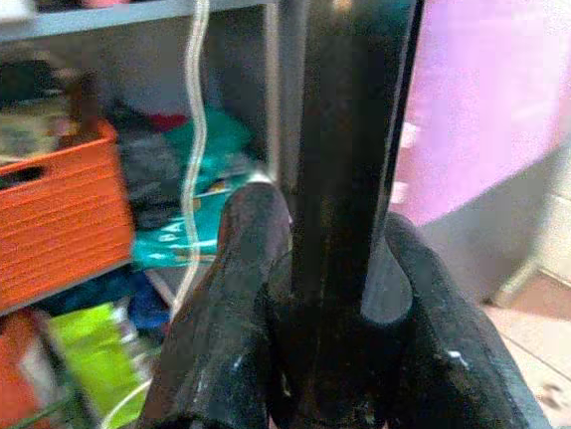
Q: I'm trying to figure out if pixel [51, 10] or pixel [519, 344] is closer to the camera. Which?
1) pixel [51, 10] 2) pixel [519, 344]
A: 1
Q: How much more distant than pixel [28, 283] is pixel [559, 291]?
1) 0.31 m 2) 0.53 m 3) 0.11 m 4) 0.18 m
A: 2
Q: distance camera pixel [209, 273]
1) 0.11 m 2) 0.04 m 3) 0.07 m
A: 3
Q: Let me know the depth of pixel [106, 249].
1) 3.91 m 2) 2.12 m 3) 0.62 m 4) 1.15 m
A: 3
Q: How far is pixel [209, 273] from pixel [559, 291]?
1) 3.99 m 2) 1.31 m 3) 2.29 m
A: 2
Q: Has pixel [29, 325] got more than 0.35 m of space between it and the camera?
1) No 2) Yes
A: 2
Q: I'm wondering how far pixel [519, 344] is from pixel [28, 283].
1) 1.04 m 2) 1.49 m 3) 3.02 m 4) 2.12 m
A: 1
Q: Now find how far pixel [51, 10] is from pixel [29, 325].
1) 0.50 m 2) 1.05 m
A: 1
